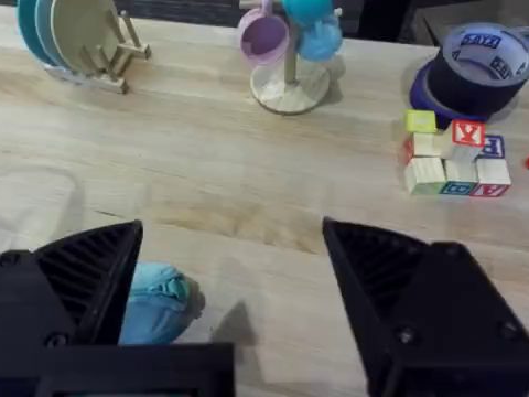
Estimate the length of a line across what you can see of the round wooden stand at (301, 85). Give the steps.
True size: about 9.8 cm
Endpoints: (253, 95), (329, 80)
Size in the image = sqrt((329 - 253)^2 + (95 - 80)^2) = 77 px
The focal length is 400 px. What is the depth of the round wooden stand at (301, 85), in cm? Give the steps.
Depth = focal length * true size / size in the image = 400 * 9.8 / 77 = 50.9 cm
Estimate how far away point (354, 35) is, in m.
1.68
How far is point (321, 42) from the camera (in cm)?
45.7
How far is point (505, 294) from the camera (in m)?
0.39
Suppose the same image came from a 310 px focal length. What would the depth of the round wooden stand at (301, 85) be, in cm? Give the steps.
Depth = focal length * true size / size in the image = 310 * 9.8 / 77 = 39.5 cm
